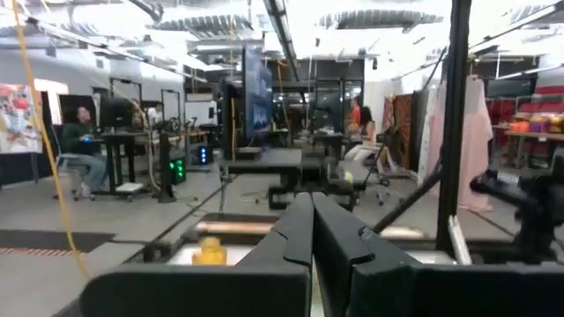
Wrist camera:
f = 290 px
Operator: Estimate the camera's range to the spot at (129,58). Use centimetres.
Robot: 538.3
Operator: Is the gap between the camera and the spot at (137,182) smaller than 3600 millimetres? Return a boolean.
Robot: False
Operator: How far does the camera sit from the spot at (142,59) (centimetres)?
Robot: 541.6
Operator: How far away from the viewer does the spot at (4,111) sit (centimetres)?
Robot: 473.3
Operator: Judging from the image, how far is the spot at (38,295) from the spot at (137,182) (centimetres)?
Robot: 275.4
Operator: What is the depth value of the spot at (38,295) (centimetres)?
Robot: 204.6
